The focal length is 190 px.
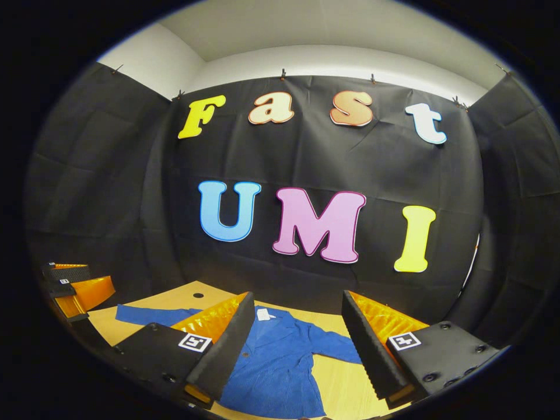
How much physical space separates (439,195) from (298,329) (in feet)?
2.82

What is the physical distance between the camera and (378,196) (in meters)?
0.66

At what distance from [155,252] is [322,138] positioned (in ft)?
3.76

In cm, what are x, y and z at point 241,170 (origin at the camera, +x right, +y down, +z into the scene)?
(-18.2, -21.0, 83.7)

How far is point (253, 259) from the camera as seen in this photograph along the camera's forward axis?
2.676ft

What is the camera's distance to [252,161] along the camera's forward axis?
0.83m

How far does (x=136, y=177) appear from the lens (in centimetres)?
87.9

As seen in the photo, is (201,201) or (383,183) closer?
(383,183)

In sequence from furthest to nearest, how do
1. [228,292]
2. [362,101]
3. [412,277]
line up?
[228,292]
[362,101]
[412,277]

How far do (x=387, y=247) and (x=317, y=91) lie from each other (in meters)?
0.90

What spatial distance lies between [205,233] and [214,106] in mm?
829

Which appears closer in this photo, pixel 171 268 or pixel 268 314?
pixel 268 314

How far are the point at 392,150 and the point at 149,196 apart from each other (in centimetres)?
131.4

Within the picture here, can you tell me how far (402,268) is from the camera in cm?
60.7

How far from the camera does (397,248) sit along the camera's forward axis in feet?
2.03

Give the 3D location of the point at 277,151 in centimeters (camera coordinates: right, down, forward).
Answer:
(-1.5, -29.3, 79.4)

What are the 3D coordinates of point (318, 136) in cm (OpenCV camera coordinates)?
(16.3, -36.5, 73.9)

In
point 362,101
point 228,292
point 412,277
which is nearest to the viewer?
point 412,277

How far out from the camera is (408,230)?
61.3 cm

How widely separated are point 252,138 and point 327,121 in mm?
363

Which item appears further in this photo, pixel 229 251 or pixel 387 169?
pixel 229 251

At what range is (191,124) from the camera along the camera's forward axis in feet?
3.11

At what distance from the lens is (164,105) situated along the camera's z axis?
3.160 feet
